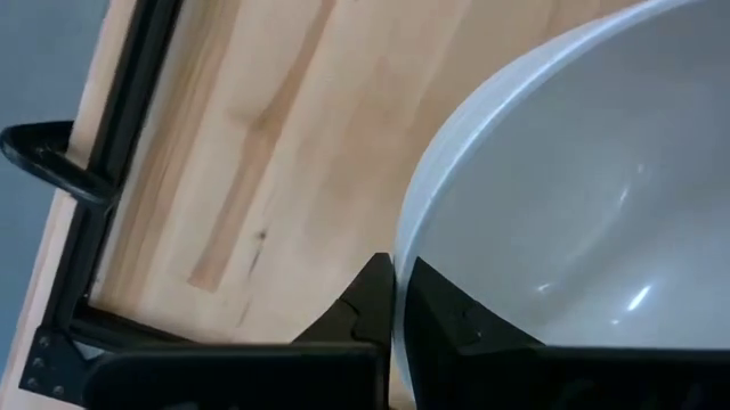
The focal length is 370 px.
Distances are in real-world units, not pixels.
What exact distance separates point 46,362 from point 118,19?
274mm

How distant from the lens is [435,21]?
0.899 feet

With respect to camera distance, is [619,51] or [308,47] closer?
[619,51]

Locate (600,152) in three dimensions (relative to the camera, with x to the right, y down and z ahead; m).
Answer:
(0.083, -0.020, 0.131)

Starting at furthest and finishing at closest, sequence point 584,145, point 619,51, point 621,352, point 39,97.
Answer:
point 39,97, point 584,145, point 619,51, point 621,352

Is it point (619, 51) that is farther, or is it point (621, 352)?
point (619, 51)

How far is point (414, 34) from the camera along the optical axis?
0.904 feet

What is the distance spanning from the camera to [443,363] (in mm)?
62

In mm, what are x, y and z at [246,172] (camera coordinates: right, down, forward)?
(-96, -28, 294)

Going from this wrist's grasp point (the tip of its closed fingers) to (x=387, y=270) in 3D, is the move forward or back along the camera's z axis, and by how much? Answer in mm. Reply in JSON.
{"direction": "back", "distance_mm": 18}

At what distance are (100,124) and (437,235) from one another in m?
0.268

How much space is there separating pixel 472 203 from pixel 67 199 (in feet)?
0.971

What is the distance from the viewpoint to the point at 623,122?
0.124 m

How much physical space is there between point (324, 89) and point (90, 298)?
265mm

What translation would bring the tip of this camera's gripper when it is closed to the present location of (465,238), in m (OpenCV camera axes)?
(0.024, -0.009, 0.018)

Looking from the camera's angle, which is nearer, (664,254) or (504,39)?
(664,254)

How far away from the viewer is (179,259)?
0.308 metres

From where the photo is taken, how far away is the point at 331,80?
28.0cm

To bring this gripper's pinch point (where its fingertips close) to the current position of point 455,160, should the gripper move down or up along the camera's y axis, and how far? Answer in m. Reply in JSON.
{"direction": "up", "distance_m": 0.030}

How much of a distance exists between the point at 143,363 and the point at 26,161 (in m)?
0.292

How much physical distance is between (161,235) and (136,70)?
0.419 ft

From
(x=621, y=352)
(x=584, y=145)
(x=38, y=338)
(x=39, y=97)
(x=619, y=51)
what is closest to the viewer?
(x=621, y=352)

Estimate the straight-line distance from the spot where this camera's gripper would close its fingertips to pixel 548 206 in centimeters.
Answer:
6.5

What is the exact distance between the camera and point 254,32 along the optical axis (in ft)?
0.877

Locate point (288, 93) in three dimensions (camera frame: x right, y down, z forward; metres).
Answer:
(-0.060, -0.087, 0.280)

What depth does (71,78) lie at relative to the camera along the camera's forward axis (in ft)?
3.333

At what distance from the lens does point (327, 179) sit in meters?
0.299
